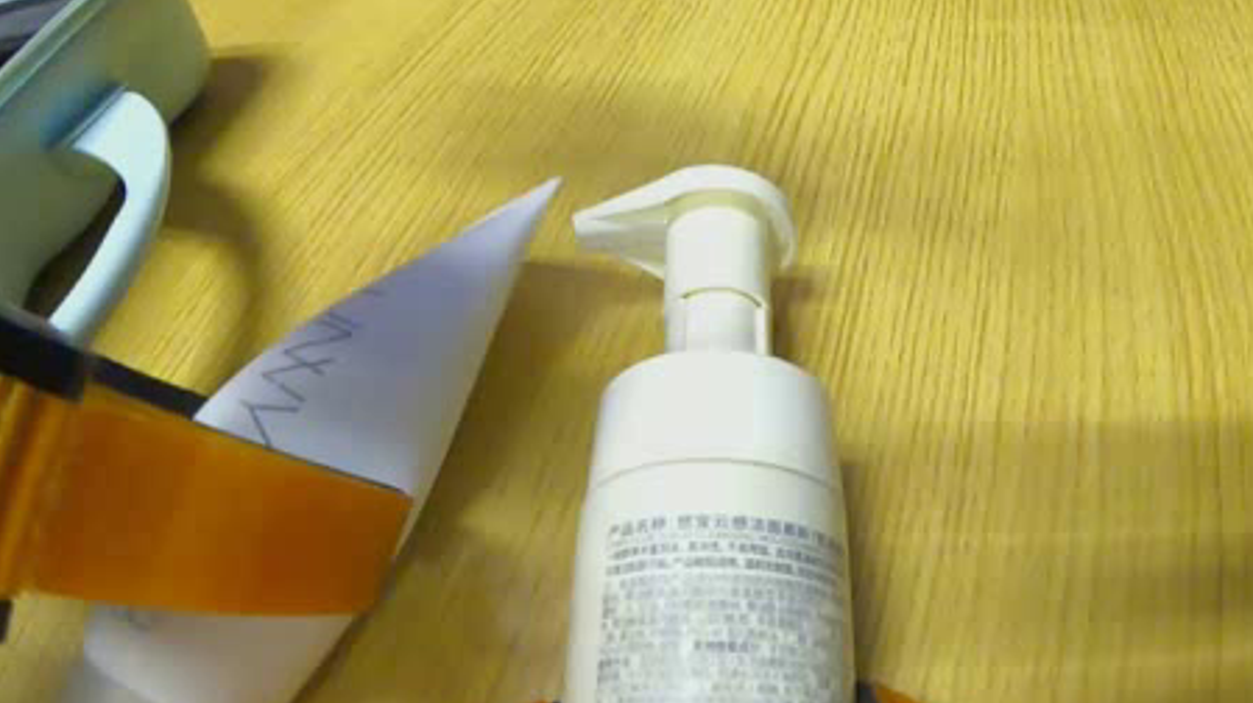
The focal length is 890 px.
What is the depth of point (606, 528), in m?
0.13
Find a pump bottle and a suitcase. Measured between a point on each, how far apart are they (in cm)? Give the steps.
Pump bottle: pixel (701, 645), depth ≈ 11.4 cm
Suitcase: pixel (40, 115), depth ≈ 18.6 cm
Difference across the image ≈ 21.7 cm
Depth difference = 18.6 − 11.4 = 7.2 cm
Straight-line distance = √(difference across the image² + depth difference²) = √(21.7² + 7.2²) = 22.9 cm
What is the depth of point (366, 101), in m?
0.27
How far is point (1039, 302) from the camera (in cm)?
19.7
